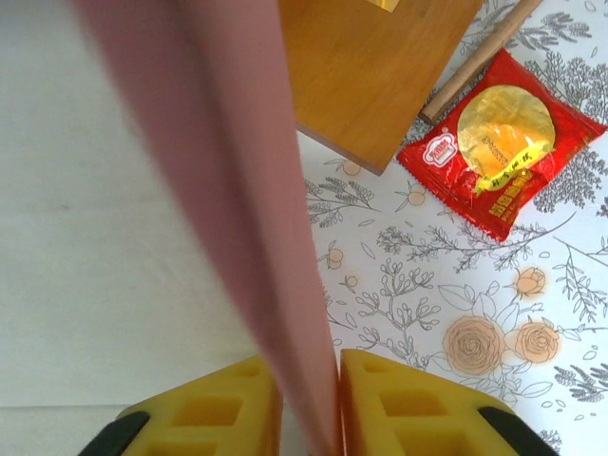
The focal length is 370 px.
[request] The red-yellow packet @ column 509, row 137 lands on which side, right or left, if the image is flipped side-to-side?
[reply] left
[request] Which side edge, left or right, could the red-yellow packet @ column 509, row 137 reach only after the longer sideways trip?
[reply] left
